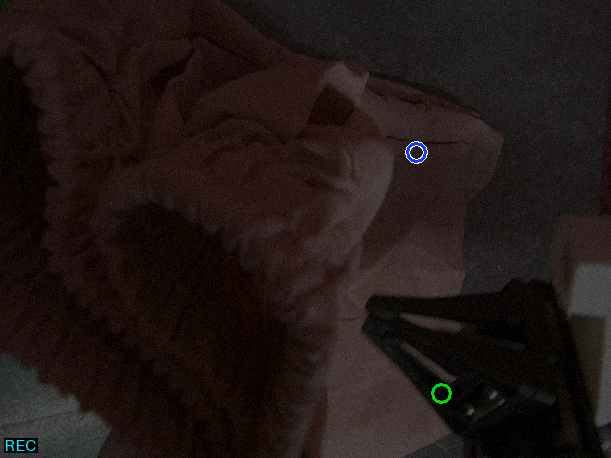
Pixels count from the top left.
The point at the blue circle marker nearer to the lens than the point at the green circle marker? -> No
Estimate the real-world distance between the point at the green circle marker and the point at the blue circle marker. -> 214 millimetres
